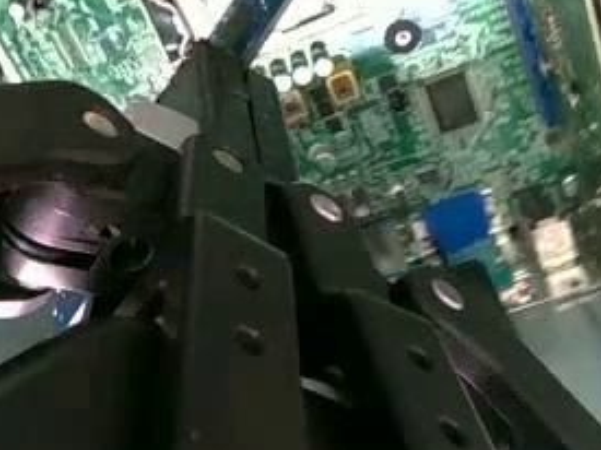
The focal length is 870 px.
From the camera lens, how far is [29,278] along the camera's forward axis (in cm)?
10.8

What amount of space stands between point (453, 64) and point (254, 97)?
6.36 inches

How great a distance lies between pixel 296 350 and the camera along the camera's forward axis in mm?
88

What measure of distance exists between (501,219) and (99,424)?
26.9cm

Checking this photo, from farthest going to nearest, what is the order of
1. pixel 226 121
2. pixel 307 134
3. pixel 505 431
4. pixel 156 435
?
1. pixel 307 134
2. pixel 226 121
3. pixel 505 431
4. pixel 156 435

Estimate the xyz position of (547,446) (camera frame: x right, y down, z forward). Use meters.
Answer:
(0.028, 0.025, 0.108)

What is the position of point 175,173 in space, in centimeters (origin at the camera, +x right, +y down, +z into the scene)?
(-1.7, -0.7, 11.8)

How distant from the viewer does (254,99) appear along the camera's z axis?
0.499 ft

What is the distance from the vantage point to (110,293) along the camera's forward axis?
11.2 centimetres

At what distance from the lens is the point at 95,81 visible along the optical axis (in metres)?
0.29

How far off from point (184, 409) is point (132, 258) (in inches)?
1.66

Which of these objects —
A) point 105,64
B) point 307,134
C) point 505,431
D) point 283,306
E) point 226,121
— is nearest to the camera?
point 283,306

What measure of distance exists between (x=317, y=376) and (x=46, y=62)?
0.21 m

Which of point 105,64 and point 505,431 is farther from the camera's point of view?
point 105,64

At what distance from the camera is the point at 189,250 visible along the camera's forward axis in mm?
93

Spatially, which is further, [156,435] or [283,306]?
[283,306]

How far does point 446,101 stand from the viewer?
0.31 metres

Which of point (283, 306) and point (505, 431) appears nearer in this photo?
point (283, 306)

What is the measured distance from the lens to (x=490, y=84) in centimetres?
30.6

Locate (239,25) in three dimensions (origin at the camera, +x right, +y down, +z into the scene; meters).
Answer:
(-0.012, -0.040, 0.171)

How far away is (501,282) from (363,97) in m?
0.08

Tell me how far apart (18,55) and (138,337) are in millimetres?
222

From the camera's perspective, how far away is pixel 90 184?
10.7cm
